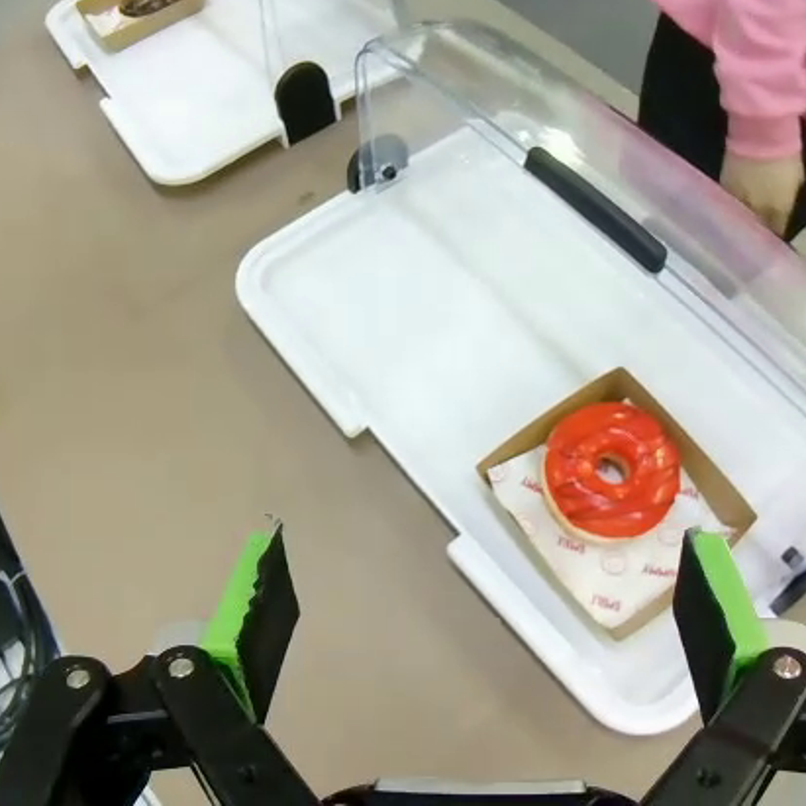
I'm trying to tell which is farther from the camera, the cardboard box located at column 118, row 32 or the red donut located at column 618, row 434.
Probably the cardboard box.
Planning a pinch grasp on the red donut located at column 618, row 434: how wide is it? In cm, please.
About 8.9cm across.
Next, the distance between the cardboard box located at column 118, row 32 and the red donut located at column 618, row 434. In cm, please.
Around 69.4cm, point to point.
